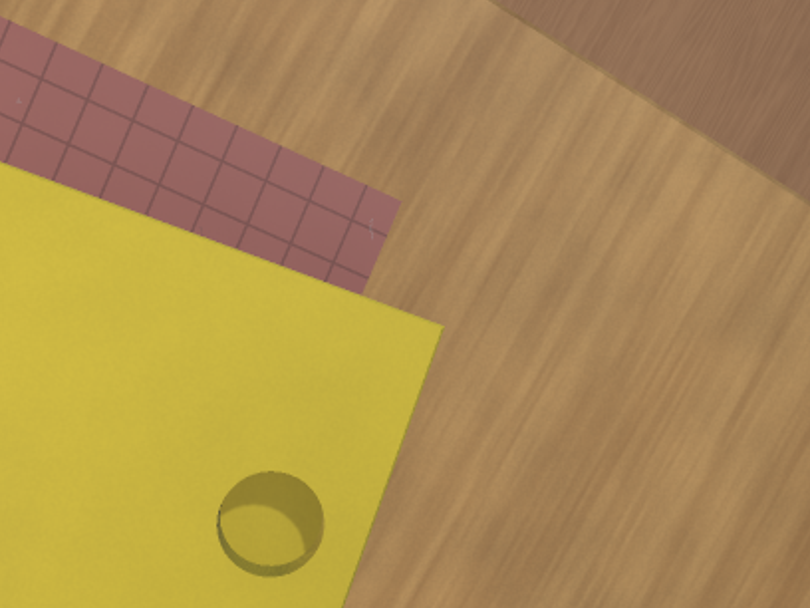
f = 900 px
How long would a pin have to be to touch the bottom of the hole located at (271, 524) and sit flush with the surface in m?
0.008

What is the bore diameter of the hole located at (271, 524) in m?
0.019

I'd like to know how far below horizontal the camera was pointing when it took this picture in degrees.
82

